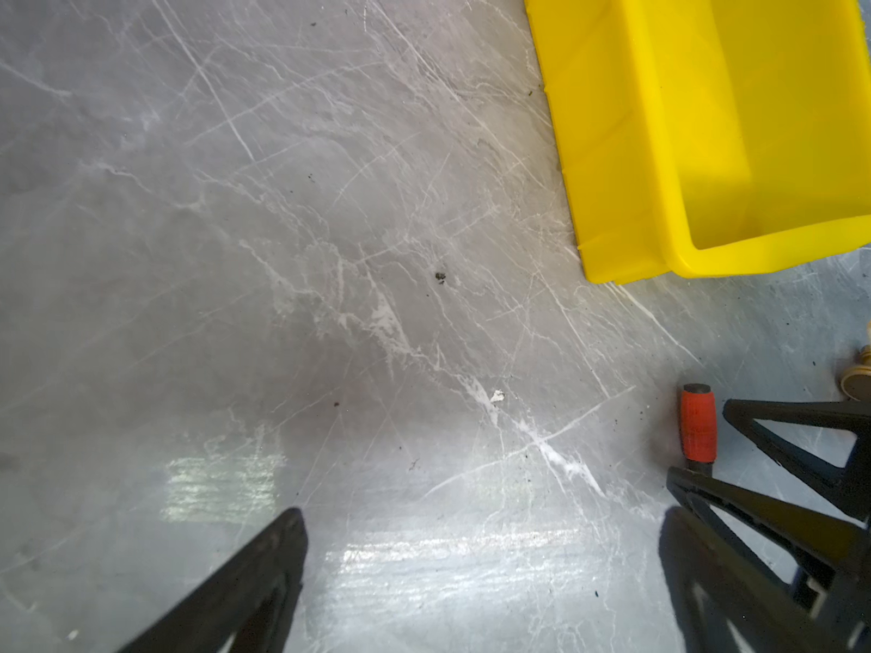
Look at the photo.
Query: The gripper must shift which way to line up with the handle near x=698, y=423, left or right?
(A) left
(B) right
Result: B
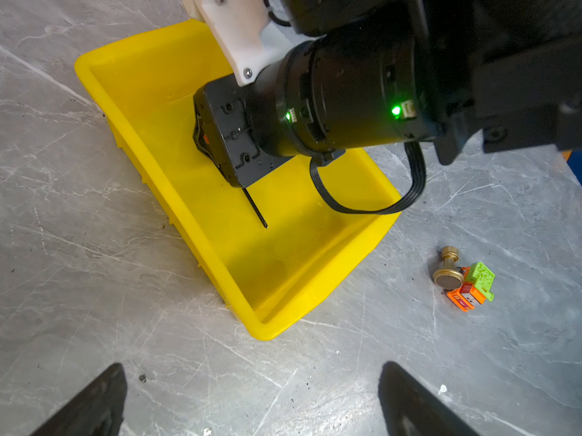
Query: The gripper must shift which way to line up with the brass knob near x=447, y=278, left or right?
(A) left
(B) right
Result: B
